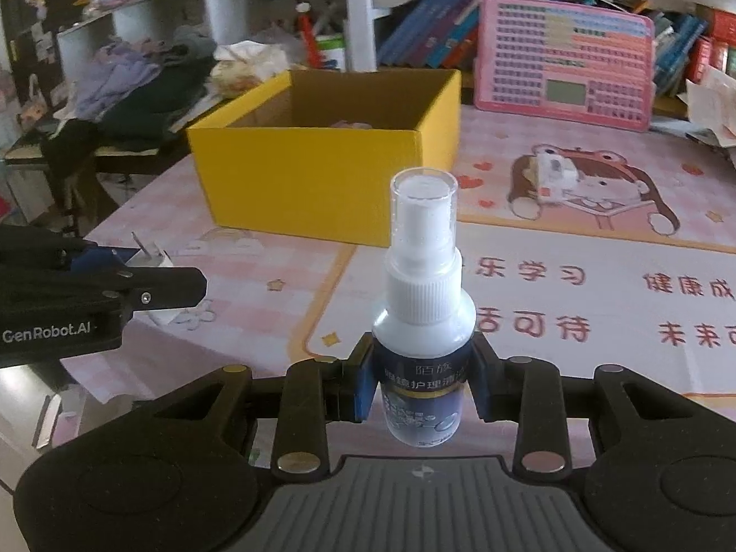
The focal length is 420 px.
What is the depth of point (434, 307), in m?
0.103
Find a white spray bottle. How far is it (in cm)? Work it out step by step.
Pixel: (423, 328)
Edge pixels: (382, 302), (475, 314)
Size in the image = sqrt((475 - 382)**2 + (314 - 302)**2) = 94 px
Real size ~ 2.5 cm
Depth = focal length * real size / size in the image = 420 * 2.5 / 94 = 11.2 cm
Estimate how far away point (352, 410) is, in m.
0.094
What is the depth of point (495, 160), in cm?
53.8
